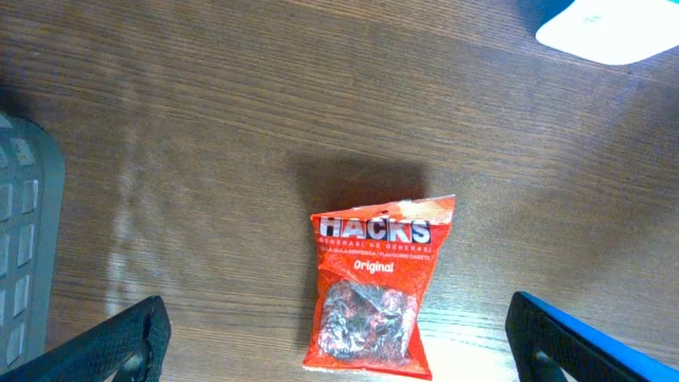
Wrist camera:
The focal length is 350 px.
(1) What's the spacing between the jaw tips and the red snack bag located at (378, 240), in inches?
Solution: 7.1 in.
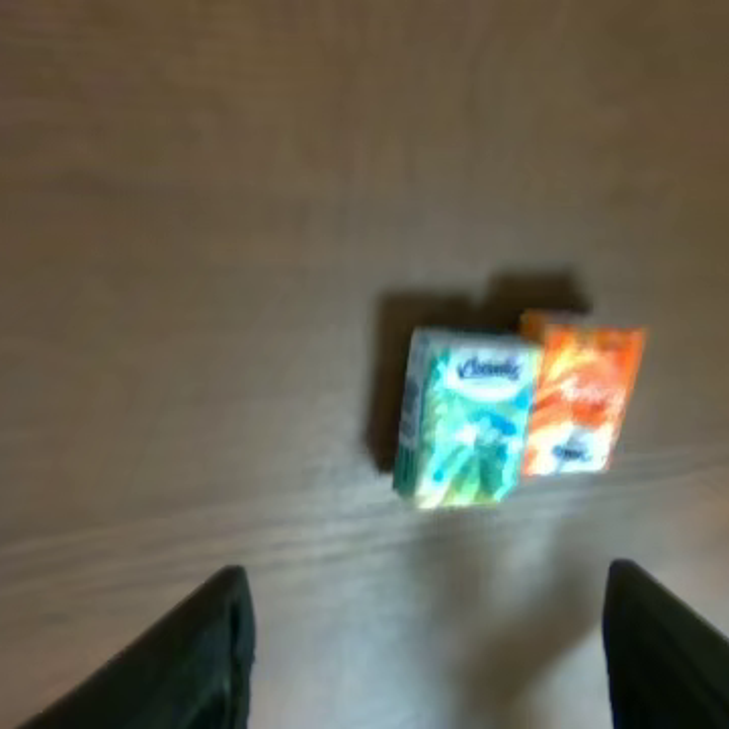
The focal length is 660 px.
(2) What's the spacing between the jaw tips and the green tissue pack, in inches?
Solution: 6.7 in.
